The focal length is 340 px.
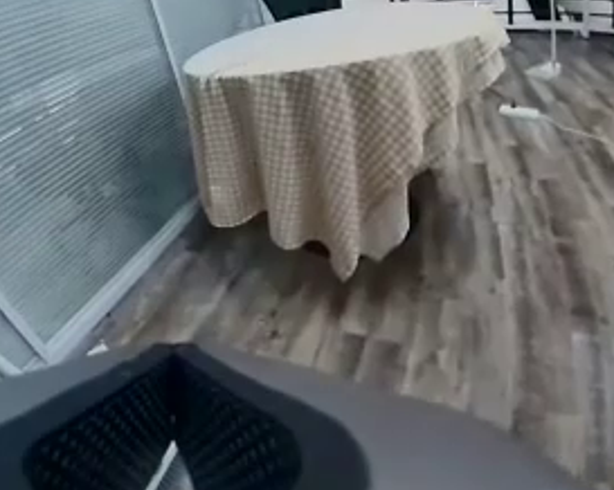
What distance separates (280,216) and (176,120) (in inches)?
31.92

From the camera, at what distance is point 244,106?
765 mm

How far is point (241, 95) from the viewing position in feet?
2.431

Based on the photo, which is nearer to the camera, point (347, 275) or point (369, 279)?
point (347, 275)

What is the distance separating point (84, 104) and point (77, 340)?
33.80 inches

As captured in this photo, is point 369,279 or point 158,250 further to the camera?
point 158,250

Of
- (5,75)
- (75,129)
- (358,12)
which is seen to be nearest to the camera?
(5,75)

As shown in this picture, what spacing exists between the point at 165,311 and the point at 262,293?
35.5cm

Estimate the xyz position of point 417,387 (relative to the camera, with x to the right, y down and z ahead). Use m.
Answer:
(0.297, 0.369, 0.925)

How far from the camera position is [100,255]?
1.095m

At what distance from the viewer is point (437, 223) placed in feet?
4.560

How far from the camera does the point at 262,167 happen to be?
84.7cm

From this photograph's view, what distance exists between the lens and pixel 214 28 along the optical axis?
1.472m

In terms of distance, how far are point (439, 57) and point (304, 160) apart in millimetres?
371

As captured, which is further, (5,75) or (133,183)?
(133,183)

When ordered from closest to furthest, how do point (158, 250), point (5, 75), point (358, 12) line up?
1. point (5, 75)
2. point (358, 12)
3. point (158, 250)

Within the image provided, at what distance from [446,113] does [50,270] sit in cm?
120.0

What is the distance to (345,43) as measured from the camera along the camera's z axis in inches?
30.19

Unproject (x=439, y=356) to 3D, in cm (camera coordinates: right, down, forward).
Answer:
(37.2, 30.6, 98.4)

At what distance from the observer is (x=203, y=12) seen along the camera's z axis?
1362 millimetres

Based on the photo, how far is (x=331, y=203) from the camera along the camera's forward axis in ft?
2.787

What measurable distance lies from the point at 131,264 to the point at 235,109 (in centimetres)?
83.9

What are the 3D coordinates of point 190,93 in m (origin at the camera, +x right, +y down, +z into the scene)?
(-0.326, -0.448, 0.894)
